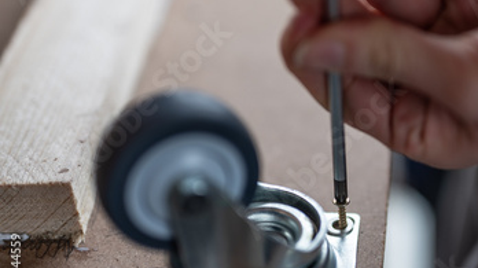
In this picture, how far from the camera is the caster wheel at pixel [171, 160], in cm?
Its depth is about 31.5 cm.
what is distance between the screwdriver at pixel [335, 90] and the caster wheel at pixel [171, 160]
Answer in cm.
Around 6.1 cm.
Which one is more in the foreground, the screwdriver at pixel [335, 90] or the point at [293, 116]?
The screwdriver at pixel [335, 90] sits closer.
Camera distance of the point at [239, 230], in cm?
Estimated at 33.1 cm.
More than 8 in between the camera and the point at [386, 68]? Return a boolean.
True
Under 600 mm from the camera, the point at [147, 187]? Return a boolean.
True
